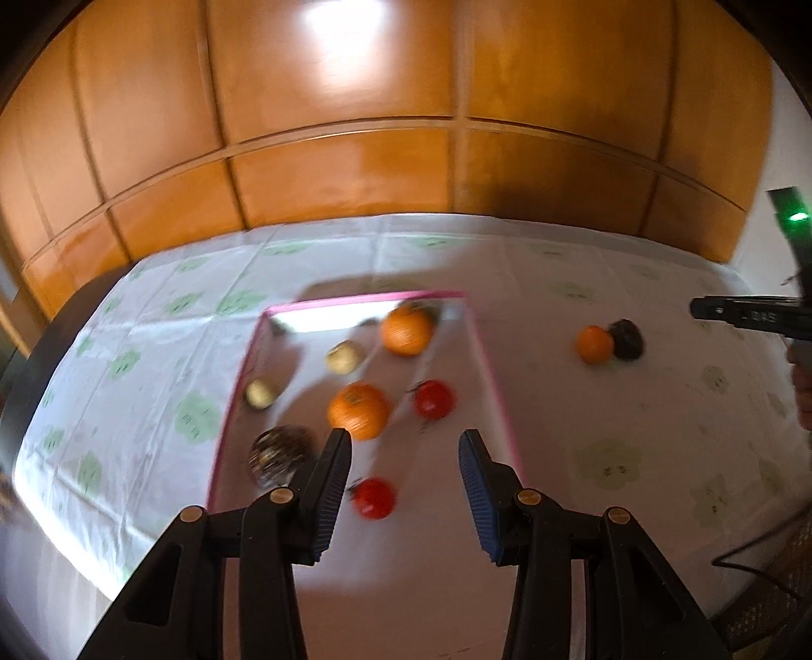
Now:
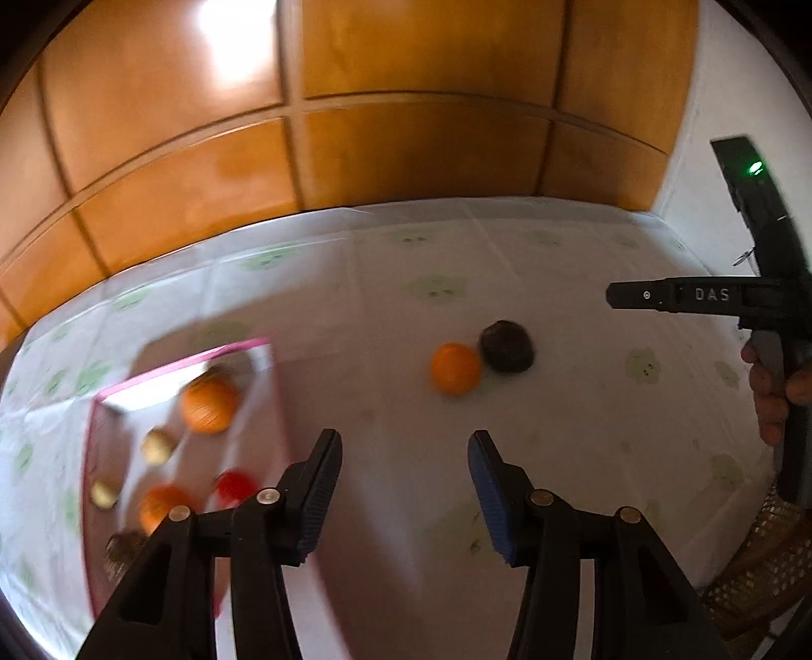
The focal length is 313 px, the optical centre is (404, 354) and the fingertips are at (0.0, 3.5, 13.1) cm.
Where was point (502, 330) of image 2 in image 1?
[624, 326]
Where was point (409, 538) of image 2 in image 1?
[566, 455]
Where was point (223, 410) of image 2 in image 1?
[423, 337]
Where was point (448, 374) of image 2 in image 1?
[592, 344]
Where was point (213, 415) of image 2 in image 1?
[414, 338]
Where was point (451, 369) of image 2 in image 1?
[595, 341]
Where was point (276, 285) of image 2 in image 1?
[445, 263]
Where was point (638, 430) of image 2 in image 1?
[710, 421]
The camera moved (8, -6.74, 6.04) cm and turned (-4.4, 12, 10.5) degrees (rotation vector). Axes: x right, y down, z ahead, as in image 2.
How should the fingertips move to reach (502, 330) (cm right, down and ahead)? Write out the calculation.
Match in image 1: (624, 326)
Lens distortion: too large to triangulate
Estimated depth ≈ 23.4 cm
Right of the camera ≈ 7.6 cm
Down from the camera ≈ -1.9 cm
Offset = (right, down, depth) - fingertips = (7.6, -1.9, 23.4) - (0.0, 3.5, 13.1) = (7.6, -5.4, 10.3) cm
Is that point where the fingertips would close? no
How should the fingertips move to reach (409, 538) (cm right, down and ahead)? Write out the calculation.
Match in image 1: (566, 455)
Lens distortion: too large to triangulate
Estimated depth ≈ 16.1 cm
Right of the camera ≈ 0.3 cm
Down from the camera ≈ 10.8 cm
Offset = (right, down, depth) - fingertips = (0.3, 10.8, 16.1) - (0.0, 3.5, 13.1) = (0.3, 7.3, 3.0) cm
Is that point where the fingertips would close? no
